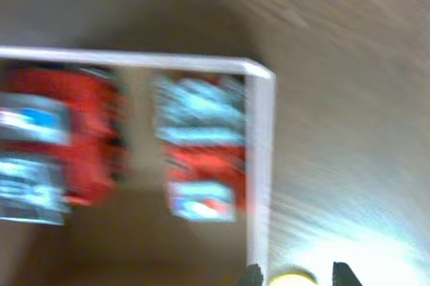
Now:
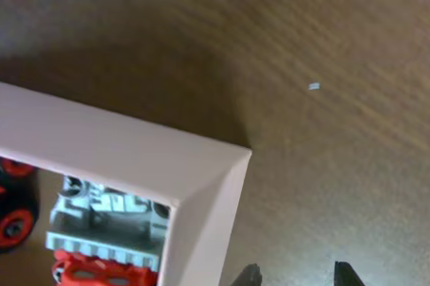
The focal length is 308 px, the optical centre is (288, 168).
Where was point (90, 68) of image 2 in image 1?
[135, 34]
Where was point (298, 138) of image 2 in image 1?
[292, 59]
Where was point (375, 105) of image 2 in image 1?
[342, 25]
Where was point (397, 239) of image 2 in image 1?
[373, 120]
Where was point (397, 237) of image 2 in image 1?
[373, 119]
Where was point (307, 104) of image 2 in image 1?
[295, 33]
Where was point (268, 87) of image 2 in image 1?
[266, 25]
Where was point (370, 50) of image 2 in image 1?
out of view
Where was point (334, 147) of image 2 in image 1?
[318, 61]
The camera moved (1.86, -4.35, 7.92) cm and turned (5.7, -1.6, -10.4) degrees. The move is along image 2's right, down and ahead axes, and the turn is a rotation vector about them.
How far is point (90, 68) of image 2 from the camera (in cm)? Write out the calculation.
Same point in image 1: (135, 34)
Lens distortion: small
With the camera's turn undone = (135, 34) rotated by (-5.7, 1.6, 10.4) degrees = (174, 47)
Shift in x = 174 - 90 = 84 px
Pixels from centre = 174 - 288 = -114 px
Depth = (focal length * move right - pixels from centre * move ahead) / shift = (308 * 1.86 - (-114) * 7.92) / 84 = (572.88 - (-902.88)) / 84 = 1475.76 / 84 = 17.6 cm
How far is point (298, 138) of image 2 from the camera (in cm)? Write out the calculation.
Same point in image 1: (292, 59)
Lens distortion: small
With the camera's turn undone = (292, 59) rotated by (-5.7, 1.6, 10.4) degrees = (317, 95)
Shift in y = 95 - 138 = -43 px
Pixels from centre = 95 - 168 = -73 px
Depth = (focal length * move down - pixels from centre * move ahead) / shift = (308 * (-4.35) - (-73) * 7.92) / (-43) = (-1339.8 - (-578.16)) / (-43) = -761.64 / (-43) = 17.7 cm
